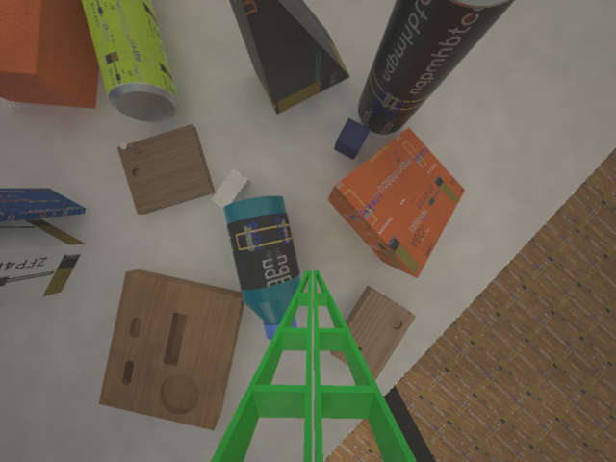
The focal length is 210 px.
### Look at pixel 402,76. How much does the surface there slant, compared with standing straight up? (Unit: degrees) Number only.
0

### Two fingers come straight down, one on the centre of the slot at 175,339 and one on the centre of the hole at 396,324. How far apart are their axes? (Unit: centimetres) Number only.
21.8

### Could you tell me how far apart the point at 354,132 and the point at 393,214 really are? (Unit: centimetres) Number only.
8.9

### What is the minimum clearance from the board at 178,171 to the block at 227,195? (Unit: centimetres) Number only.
0.7

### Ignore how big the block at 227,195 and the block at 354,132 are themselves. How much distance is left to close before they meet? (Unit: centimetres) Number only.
9.2

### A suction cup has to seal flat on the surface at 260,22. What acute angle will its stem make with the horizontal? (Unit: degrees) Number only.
0

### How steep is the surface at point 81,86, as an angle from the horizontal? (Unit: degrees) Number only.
90

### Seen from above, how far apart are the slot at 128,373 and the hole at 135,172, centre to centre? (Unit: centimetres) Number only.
20.1

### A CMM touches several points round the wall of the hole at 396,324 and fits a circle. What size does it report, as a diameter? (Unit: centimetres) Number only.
1.1

